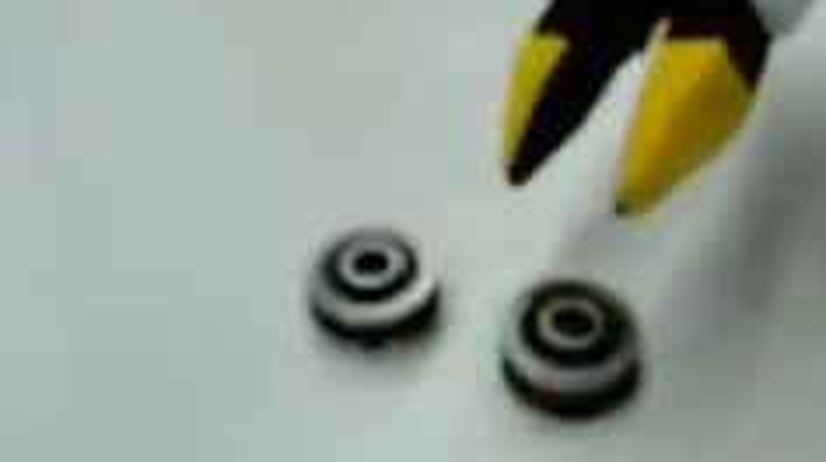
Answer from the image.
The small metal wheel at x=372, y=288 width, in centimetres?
3.9
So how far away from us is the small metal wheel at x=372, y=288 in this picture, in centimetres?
22.3
